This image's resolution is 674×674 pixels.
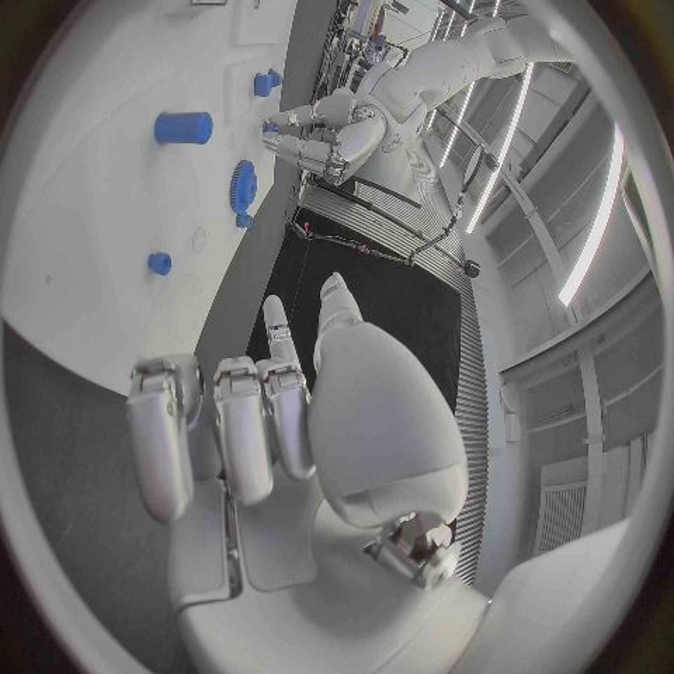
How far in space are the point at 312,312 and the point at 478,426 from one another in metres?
1.185

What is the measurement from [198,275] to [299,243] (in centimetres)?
79.5

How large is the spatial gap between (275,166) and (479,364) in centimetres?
142.8

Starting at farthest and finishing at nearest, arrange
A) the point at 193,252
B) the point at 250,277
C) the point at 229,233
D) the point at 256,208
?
1. the point at 250,277
2. the point at 256,208
3. the point at 229,233
4. the point at 193,252

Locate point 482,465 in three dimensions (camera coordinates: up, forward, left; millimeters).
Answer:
(-692, 910, -1013)

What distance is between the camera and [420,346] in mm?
942

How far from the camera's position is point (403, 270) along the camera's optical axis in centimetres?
103.0

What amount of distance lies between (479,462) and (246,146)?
61.84 inches

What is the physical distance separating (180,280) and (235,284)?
0.661ft

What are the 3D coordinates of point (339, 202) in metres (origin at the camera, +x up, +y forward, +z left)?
(0.631, 1.016, -0.049)

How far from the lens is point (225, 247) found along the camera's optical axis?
24.6 centimetres

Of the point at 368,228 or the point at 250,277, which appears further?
the point at 368,228

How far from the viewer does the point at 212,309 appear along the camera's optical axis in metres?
0.277

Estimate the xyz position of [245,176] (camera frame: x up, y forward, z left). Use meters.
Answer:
(0.173, 0.206, 0.115)

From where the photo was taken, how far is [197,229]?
163mm

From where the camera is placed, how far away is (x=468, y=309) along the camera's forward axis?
113.5cm

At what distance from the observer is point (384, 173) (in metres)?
0.660

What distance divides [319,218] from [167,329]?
957mm

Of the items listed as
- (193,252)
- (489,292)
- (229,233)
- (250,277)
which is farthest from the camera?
(489,292)

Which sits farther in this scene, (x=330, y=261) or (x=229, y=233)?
(x=330, y=261)

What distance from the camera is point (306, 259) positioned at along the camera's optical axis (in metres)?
0.908

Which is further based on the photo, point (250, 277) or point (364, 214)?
point (364, 214)

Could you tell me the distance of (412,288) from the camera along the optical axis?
1.012 m
